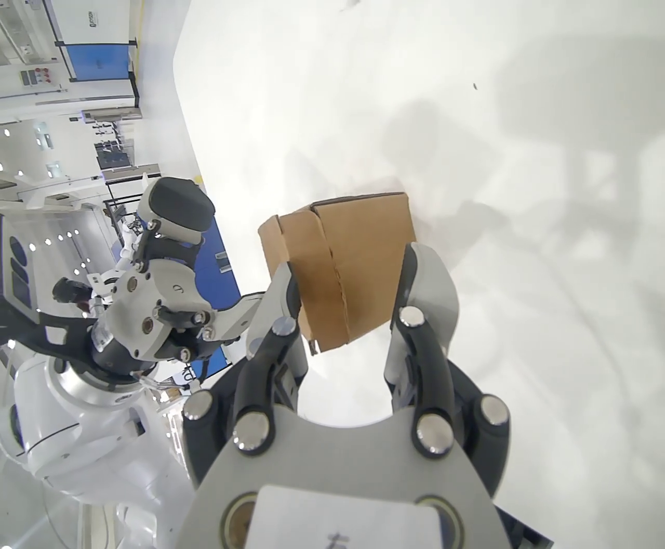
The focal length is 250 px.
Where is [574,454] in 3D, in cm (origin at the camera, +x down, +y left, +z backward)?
(11.9, -14.6, -14.7)

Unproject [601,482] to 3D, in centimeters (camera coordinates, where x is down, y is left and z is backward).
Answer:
(13.6, -16.1, -13.8)

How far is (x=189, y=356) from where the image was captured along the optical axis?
16.8 centimetres

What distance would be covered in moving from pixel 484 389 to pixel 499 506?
13.5 centimetres

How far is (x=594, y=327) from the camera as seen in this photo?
12.1cm

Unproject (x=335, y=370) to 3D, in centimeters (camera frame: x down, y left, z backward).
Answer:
(15.0, 0.7, -35.6)

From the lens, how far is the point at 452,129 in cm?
14.1

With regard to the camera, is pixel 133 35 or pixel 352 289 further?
pixel 133 35

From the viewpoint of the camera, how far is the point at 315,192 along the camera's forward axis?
25.6 centimetres

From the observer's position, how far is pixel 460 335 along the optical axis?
0.183 m

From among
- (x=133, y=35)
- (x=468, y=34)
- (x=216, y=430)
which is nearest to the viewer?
(x=216, y=430)

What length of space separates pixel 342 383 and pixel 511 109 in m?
0.353

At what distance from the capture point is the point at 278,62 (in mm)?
233

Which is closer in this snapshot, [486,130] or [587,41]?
[587,41]

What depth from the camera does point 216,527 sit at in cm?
4.3

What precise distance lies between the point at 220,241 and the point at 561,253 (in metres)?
1.268

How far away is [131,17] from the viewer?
3069 millimetres

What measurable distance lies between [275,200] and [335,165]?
13.0 centimetres

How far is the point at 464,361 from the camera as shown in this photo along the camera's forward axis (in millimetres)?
188

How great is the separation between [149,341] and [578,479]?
300 millimetres

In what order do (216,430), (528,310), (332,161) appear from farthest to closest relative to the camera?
(332,161)
(528,310)
(216,430)

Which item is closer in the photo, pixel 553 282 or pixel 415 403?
pixel 415 403

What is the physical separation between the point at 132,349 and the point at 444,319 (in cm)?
20.5
